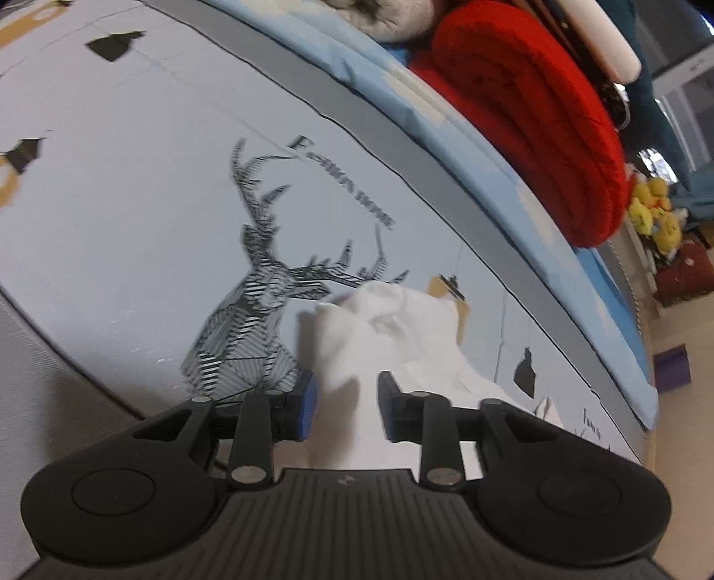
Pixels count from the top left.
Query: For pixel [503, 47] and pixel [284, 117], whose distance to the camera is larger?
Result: pixel [503, 47]
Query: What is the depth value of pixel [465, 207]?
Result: 41.2 cm
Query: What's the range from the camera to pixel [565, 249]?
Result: 55.3 cm
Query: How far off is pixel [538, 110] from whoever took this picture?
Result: 42.9 cm
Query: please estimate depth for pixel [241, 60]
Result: 28.1 cm
